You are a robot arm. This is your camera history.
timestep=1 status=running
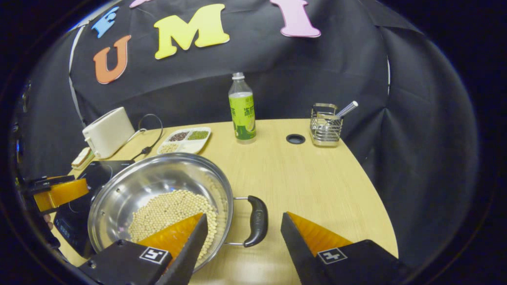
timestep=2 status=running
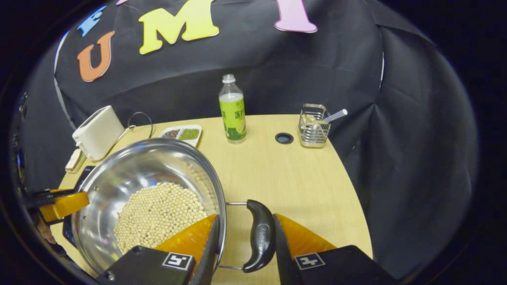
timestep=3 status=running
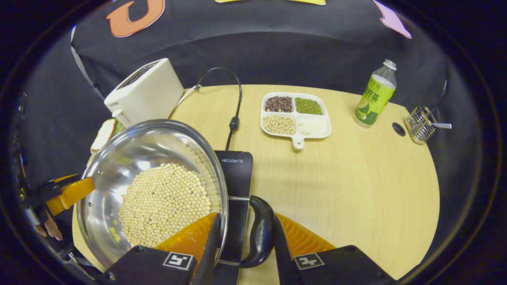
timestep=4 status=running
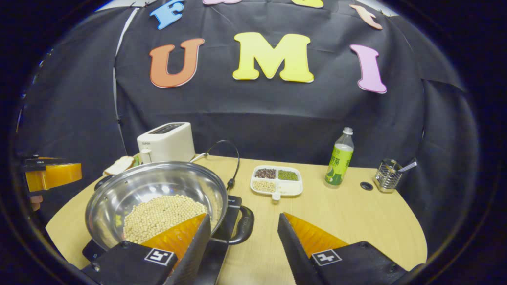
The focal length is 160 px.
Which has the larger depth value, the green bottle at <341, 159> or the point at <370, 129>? the point at <370, 129>
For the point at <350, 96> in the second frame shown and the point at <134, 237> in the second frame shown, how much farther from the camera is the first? 50.7 cm
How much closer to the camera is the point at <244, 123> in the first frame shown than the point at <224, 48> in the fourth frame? 19.3 cm
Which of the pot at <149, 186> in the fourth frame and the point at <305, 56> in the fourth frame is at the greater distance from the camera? the point at <305, 56> in the fourth frame
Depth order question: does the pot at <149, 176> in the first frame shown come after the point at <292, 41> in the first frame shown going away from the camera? no
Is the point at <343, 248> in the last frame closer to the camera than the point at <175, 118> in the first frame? yes
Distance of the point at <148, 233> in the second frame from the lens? 15.2 cm
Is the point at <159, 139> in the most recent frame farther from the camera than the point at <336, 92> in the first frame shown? no
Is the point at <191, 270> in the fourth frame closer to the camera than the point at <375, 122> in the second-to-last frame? yes
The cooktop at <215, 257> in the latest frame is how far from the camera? 16.5 cm
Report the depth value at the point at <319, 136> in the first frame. 39.6 cm
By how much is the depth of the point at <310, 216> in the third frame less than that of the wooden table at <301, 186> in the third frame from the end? 10.9 cm
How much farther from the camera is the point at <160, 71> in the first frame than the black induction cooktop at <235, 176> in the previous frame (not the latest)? 34.9 cm
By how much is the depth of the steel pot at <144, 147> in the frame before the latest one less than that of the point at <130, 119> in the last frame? 48.8 cm
